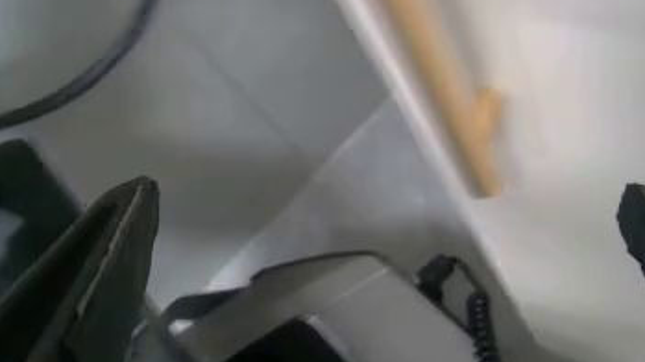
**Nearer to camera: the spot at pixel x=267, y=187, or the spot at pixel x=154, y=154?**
The spot at pixel x=154, y=154, I think.

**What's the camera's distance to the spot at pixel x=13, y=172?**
67.7 cm.

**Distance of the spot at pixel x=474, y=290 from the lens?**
75.4 cm from the camera.

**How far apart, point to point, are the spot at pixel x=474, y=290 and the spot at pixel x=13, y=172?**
55.4 cm or so.

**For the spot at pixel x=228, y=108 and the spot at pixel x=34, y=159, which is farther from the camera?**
the spot at pixel x=228, y=108

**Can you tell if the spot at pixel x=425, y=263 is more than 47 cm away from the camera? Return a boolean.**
true

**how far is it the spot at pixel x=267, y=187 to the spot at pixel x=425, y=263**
Best guess: 29.4 cm.

